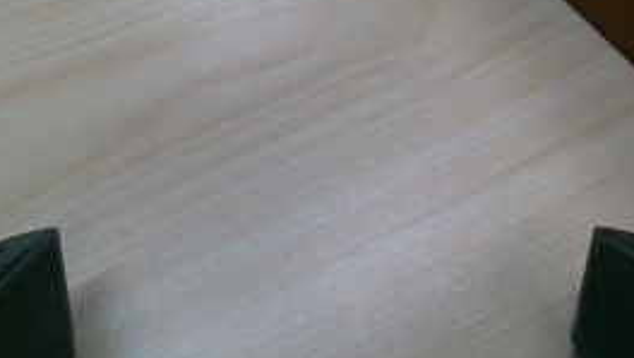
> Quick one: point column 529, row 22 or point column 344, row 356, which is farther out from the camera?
point column 529, row 22
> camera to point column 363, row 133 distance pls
12.6cm
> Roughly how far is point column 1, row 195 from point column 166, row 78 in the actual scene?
4.8cm
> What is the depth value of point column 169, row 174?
11.6cm
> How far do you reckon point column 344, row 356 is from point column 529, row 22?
10.3cm
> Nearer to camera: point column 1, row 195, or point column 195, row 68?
point column 1, row 195
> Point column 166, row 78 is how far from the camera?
13.0cm
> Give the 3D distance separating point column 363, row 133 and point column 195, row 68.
4.5cm
